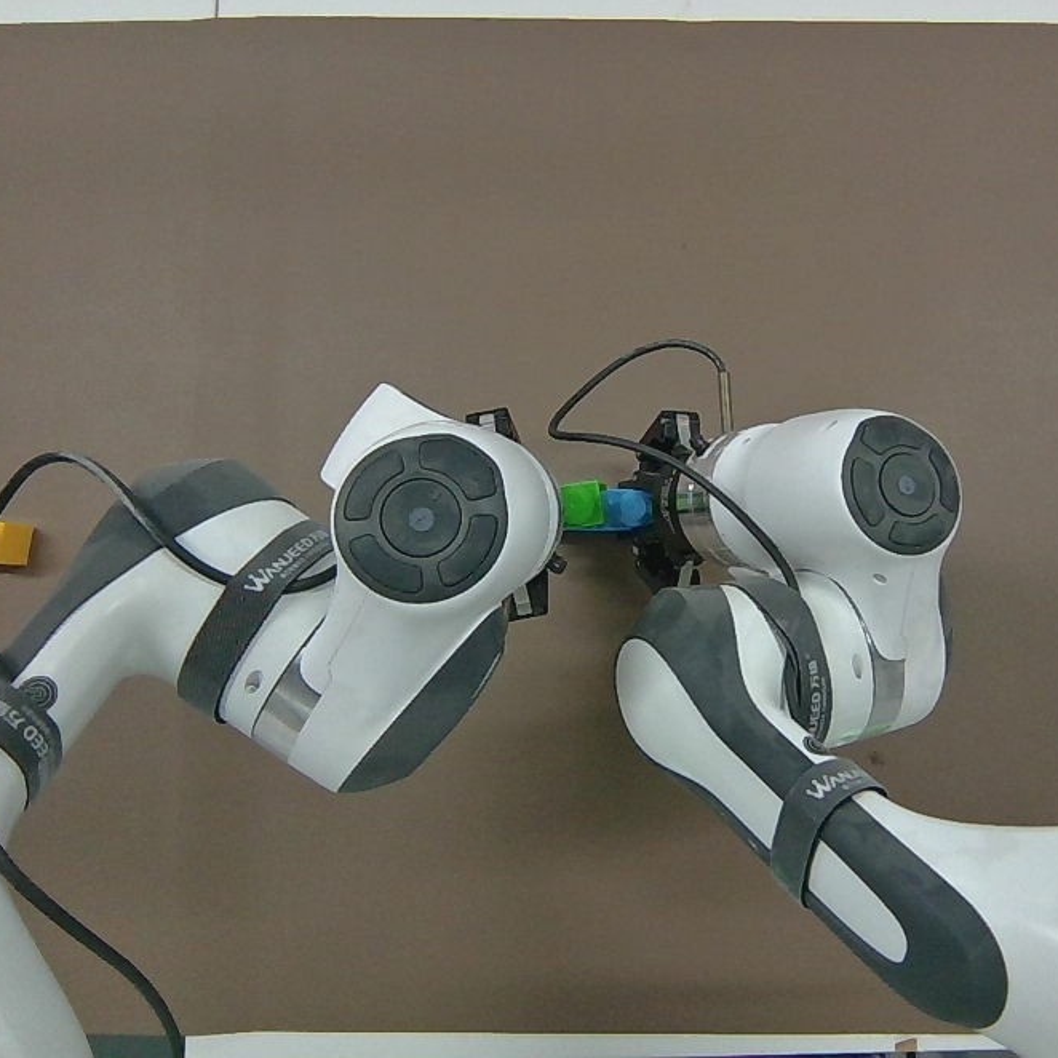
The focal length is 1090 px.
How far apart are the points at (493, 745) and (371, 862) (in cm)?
12.4
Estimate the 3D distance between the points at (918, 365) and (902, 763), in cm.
31.1
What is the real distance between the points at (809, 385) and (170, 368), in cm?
50.6
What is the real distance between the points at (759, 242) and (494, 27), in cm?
28.0
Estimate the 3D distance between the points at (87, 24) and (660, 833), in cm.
80.5
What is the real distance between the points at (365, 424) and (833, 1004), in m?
0.554
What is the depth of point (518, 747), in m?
0.838
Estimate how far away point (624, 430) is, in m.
0.866
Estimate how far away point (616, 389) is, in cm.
86.6
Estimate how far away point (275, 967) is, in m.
0.815
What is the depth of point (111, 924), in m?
0.815
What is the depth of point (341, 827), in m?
0.830
